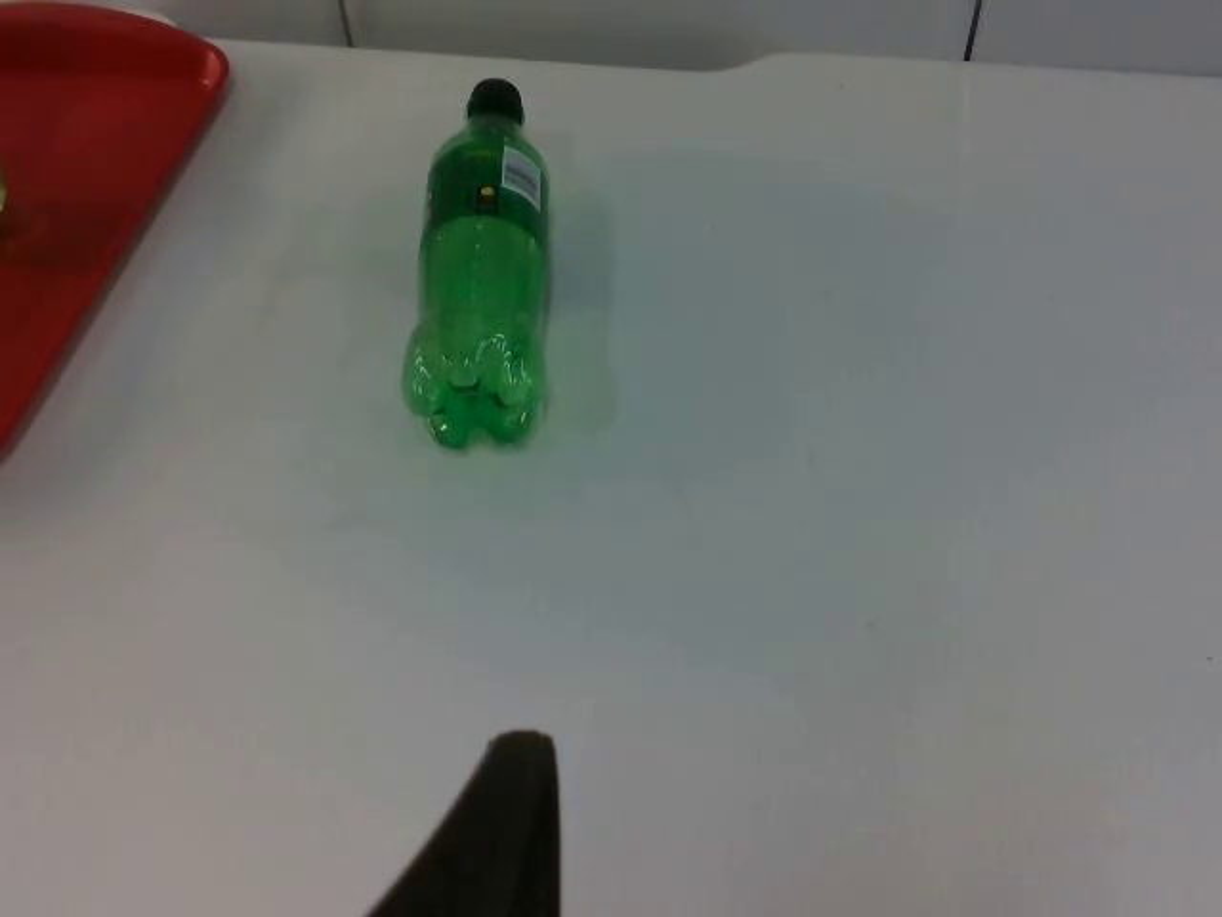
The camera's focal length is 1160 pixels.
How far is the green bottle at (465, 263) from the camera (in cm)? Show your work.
Actual span ≈ 5.8 cm
Opposite edges: (420, 262), (546, 266)
Span in pixels = sqrt((546 - 420)^2 + (266 - 262)^2) = 126 px
Depth = focal length * actual span / span in pixels = 1160 * 5.8 / 126 = 53.4 cm
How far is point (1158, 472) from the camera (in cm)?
50.0
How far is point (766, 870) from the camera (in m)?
0.392
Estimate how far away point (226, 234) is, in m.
0.627
